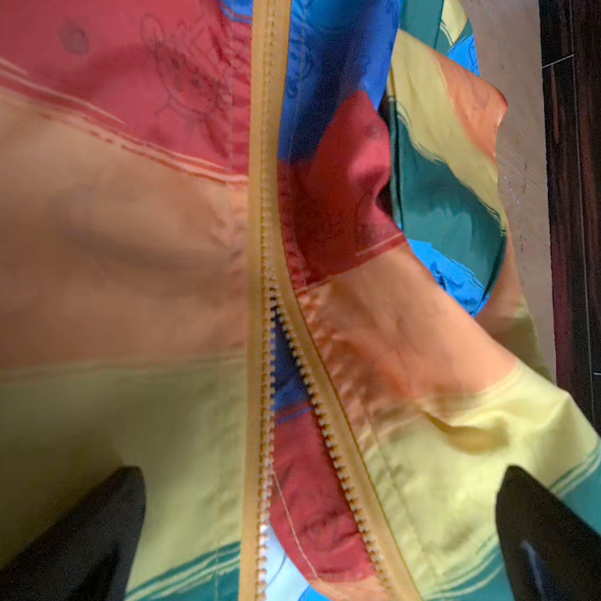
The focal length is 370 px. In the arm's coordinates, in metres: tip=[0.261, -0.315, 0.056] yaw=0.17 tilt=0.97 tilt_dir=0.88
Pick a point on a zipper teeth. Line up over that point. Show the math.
Zipper teeth: pixel (330, 438)
Spot straight below the gripper: (230, 459)
Error right in the image ≈ 0.027 m
Error up in the image ≈ 0.003 m
Image right, in the arm's axes = (cos(yaw), sin(yaw)) = (cos(0.17), sin(0.17)) = (0.986, 0.169)
Image up, in the arm's axes = (-sin(yaw), cos(yaw)) = (-0.169, 0.986)
Move = error right · image right + error up · image up = 0.027 · (0.986, 0.169) + 0.003 · (-0.169, 0.986) = (0.026, 0.008) m
New position = tip + move = (0.261, -0.315) + (0.026, 0.008) = (0.287, -0.307) m
Distance to move = √(0.026² + 0.008²) = 0.027 m
Already lined up (within 0.02 m)? 0.027 ≥ 0.02, so no
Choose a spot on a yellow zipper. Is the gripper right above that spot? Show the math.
Yellow zipper: pixel (272, 295)
Spot straight below the gripper: (230, 459)
Error right in the image ≈ 0.014 m
Error up in the image ≈ 0.049 m
Image right, in the arm's axes = (cos(yaw), sin(yaw)) = (cos(0.17), sin(0.17)) = (0.986, 0.169)
Image up, in the arm's axes = (-sin(yaw), cos(yaw)) = (-0.169, 0.986)
Move = error right · image right + error up · image up = 0.014 · (0.986, 0.169) + 0.049 · (-0.169, 0.986) = (0.006, 0.051) m
New position = tip + move = (0.261, -0.315) + (0.006, 0.051) = (0.267, -0.264) m
Distance to move = √(0.006² + 0.051²) = 0.051 m
Lined up (within 0.02 m)? 0.051 ≥ 0.02, so no
